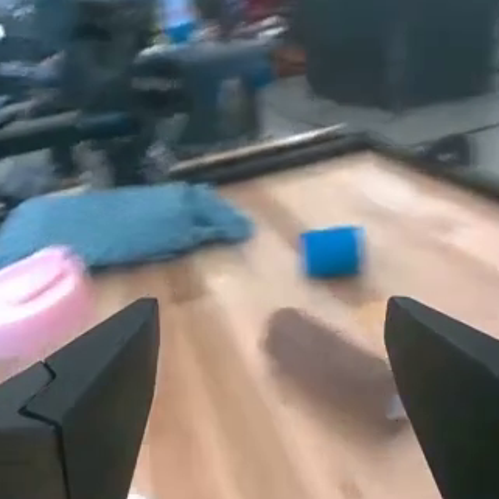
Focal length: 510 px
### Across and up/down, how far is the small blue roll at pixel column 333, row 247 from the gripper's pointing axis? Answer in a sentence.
To center the small blue roll at pixel column 333, row 247 on the tool axis, the gripper moves 8.5 centimetres right and 11.7 centimetres down.

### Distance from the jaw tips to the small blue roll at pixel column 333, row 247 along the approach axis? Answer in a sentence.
The gripper's remaining advance to be level with the small blue roll at pixel column 333, row 247 is 32.1 centimetres.

